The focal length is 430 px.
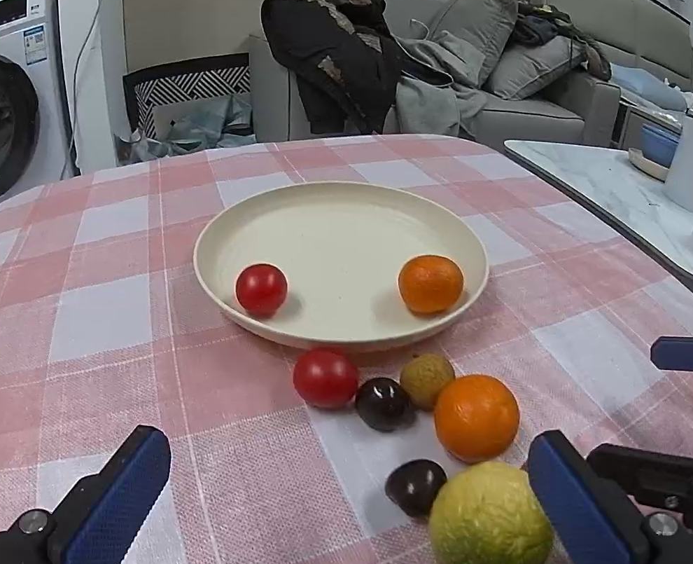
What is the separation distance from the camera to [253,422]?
0.224 meters

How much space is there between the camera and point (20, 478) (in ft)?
0.561

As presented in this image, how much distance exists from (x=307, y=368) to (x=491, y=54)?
161.8cm

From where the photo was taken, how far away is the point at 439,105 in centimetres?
125.2

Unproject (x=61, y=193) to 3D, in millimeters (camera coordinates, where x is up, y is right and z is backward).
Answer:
(124, -379, -478)

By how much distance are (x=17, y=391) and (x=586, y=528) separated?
1.021ft

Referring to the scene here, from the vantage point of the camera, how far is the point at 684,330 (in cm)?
30.4

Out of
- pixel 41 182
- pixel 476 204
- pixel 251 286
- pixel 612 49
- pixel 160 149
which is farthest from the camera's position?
pixel 612 49

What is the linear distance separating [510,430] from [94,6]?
5.190 feet

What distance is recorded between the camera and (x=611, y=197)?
2.523 feet

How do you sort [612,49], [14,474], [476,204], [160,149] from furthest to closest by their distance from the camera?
[612,49], [160,149], [476,204], [14,474]

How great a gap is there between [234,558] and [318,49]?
119.5 cm

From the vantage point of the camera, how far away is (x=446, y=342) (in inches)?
11.19

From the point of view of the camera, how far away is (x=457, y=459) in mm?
209

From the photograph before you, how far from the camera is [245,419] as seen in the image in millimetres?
225

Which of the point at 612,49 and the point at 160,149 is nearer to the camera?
the point at 160,149

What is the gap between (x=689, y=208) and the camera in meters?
0.822

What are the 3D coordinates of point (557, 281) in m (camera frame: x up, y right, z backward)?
(0.003, 0.188, -0.352)

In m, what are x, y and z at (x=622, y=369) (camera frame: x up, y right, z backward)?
(-0.061, 0.203, -0.265)

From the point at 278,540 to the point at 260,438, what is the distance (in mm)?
60

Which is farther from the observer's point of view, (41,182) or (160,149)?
(160,149)

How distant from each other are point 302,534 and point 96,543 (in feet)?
0.422

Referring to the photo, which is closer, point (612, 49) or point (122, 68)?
point (122, 68)
